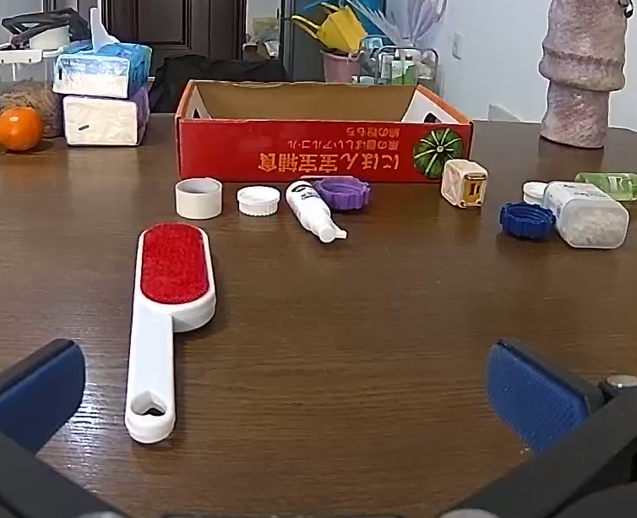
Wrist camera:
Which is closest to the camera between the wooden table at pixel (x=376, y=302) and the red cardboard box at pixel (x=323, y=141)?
the wooden table
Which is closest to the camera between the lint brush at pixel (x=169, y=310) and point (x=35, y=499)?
point (x=35, y=499)
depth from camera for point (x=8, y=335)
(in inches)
15.4 in
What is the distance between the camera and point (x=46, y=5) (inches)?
135.6 in
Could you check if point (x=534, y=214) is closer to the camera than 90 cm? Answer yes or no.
yes
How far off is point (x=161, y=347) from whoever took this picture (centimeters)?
36.3 cm
